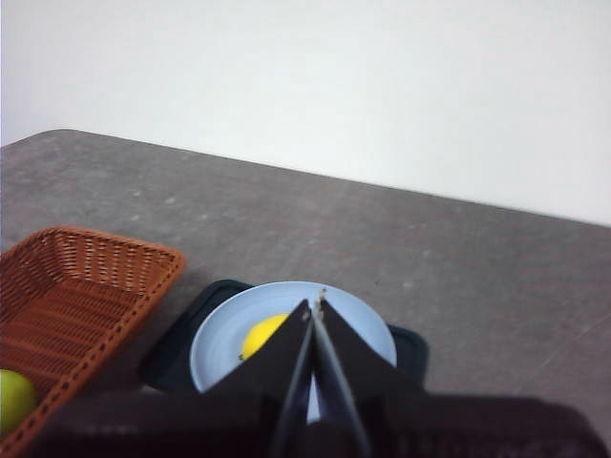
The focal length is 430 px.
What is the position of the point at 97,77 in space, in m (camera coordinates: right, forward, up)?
(-0.441, 0.888, 0.308)

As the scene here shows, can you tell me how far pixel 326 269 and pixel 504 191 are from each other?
1.219 feet

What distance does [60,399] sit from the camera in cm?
32.7

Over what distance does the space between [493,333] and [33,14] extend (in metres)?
1.007

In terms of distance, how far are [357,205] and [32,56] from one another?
2.495ft

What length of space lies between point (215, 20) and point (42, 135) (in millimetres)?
482

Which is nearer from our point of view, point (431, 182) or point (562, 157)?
point (562, 157)

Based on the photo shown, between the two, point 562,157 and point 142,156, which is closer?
point 562,157

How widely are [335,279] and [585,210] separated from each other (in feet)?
1.512

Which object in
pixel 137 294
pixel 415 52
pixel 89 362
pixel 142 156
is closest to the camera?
pixel 89 362

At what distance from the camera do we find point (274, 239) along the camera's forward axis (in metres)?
0.638

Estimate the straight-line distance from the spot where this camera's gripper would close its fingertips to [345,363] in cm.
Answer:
3.3

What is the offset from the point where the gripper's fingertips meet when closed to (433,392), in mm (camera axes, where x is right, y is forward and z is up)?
(117, 299, -132)

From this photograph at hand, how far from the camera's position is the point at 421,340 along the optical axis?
46.9 cm

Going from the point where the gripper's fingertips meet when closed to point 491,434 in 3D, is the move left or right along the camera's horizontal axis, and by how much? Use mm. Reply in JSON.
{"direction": "right", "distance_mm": 21}

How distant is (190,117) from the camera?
86.9 centimetres

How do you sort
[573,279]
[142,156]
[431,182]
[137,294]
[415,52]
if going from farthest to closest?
[142,156] > [431,182] > [415,52] > [573,279] > [137,294]

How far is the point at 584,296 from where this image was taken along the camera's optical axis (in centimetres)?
55.6

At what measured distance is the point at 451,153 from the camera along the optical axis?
742 millimetres

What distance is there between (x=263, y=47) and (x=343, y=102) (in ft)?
0.551

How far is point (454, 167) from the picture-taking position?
0.752m

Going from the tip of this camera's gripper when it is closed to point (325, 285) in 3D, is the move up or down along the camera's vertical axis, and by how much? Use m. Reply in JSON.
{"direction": "down", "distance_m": 0.039}

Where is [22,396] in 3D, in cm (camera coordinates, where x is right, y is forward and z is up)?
(-22.3, 33.0, -13.0)

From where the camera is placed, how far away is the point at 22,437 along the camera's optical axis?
297 mm

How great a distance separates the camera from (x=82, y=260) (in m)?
0.521

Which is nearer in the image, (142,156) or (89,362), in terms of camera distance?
(89,362)

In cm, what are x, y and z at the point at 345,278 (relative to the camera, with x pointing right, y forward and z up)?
(4.2, 56.8, -6.7)
